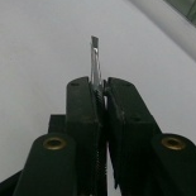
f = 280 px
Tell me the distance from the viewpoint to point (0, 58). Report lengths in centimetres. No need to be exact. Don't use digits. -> seventeen centimetres
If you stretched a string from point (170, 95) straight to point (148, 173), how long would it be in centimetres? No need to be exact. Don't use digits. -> ten centimetres
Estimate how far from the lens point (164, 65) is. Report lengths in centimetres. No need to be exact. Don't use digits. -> seventeen centimetres
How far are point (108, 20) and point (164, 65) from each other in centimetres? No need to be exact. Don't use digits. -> five centimetres
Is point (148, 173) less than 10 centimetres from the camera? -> yes
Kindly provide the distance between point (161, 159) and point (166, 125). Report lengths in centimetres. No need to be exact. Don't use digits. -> nine centimetres
